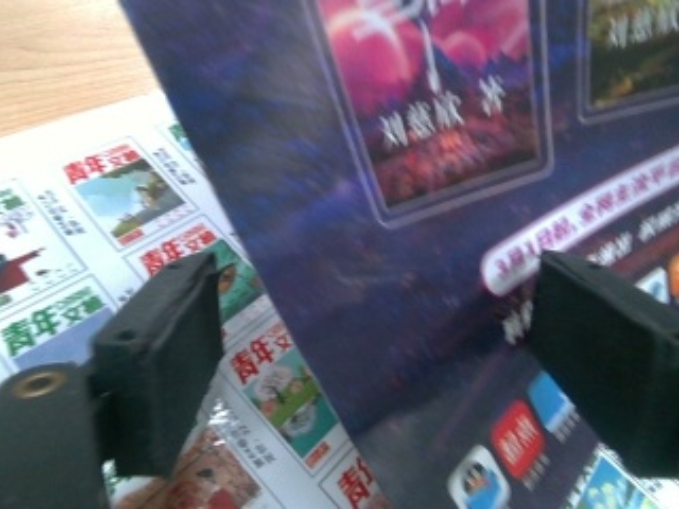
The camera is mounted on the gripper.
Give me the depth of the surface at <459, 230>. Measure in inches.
About 4 in.
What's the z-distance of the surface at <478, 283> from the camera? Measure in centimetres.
About 11 cm.
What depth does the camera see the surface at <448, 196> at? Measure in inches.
About 4 in.
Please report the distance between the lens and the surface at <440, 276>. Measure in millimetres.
About 105 mm.
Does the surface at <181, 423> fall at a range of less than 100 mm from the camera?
Yes.
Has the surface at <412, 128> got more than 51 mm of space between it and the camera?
Yes.
